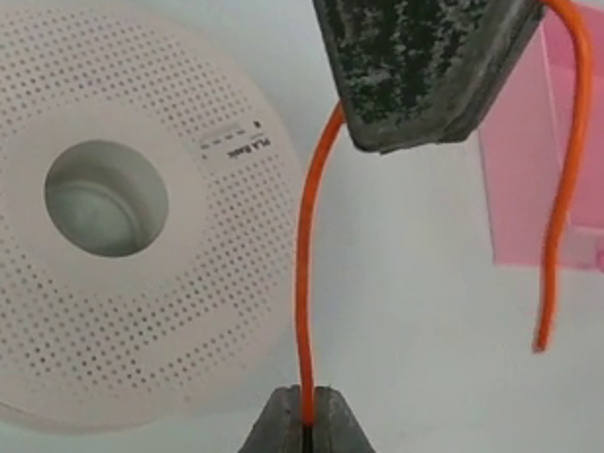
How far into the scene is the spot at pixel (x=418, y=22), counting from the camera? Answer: 8.7cm.
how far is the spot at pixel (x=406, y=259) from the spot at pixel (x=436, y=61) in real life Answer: 40.5cm.
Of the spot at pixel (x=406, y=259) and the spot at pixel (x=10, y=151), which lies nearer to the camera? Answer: The spot at pixel (x=10, y=151).
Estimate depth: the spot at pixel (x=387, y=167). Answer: 50.3cm.
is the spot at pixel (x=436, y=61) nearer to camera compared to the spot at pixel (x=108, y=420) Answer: Yes.
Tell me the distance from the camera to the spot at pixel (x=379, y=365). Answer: 45.4cm.
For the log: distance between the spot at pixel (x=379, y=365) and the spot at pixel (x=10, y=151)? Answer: 23.9cm.
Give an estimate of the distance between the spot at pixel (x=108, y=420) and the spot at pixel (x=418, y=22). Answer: 26.3cm.
